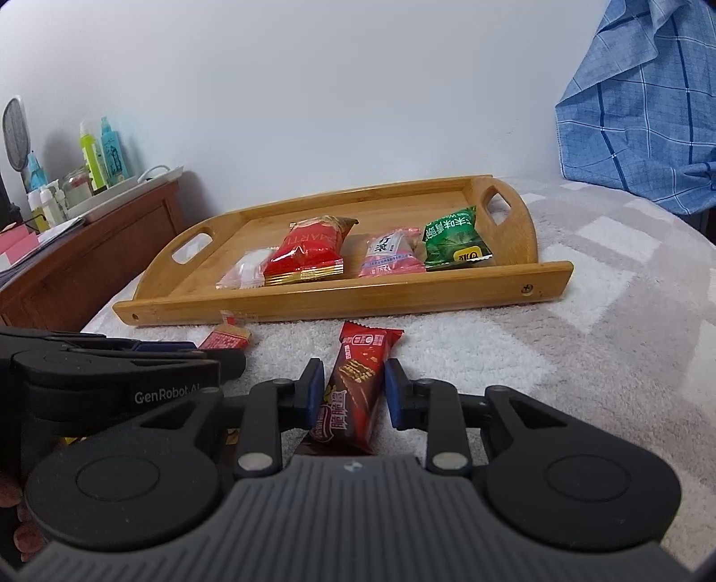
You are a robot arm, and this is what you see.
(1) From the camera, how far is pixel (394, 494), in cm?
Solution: Approximately 4.8 cm.
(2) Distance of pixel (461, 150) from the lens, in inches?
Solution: Approximately 23.0 in.
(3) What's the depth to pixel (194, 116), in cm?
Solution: Approximately 61.6 cm.
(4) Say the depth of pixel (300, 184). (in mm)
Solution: Approximately 672 mm.
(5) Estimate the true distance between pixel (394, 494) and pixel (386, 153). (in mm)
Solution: Approximately 636 mm.
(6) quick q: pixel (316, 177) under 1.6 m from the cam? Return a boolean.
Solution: True
